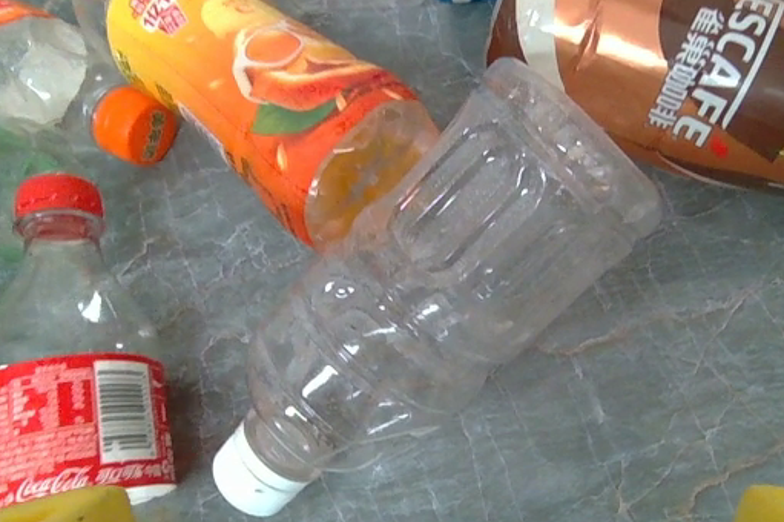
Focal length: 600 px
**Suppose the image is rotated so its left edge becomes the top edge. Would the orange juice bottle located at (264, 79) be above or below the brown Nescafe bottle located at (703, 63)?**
above

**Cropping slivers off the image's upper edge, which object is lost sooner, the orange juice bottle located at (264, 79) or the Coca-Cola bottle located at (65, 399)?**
the orange juice bottle

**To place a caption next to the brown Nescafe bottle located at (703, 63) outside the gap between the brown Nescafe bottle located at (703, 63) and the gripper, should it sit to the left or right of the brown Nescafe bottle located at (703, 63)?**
right

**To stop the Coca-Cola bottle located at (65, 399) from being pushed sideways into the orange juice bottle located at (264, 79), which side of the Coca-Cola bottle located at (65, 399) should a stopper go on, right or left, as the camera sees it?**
right

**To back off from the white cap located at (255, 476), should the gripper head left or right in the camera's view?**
right

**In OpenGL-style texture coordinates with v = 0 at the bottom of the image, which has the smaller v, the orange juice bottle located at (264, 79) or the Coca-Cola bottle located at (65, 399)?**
the Coca-Cola bottle

